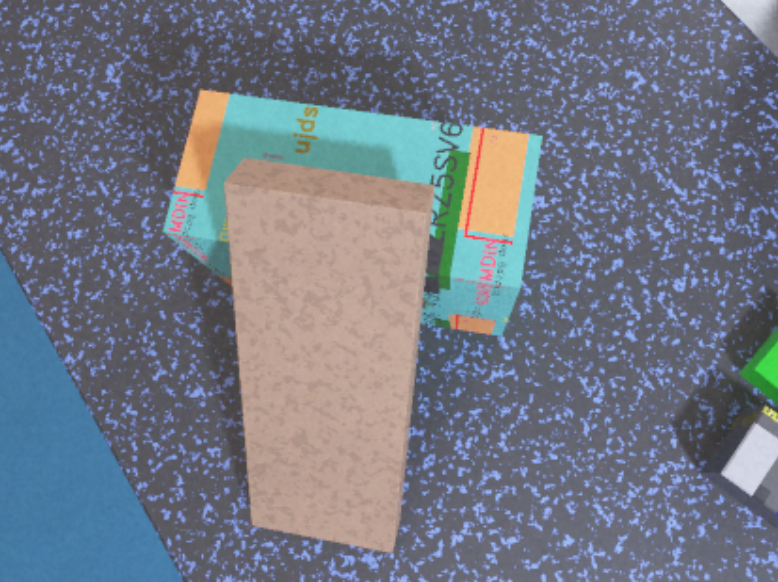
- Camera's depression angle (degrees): 76
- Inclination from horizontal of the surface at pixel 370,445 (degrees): 49
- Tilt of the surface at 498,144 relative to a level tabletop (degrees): 0
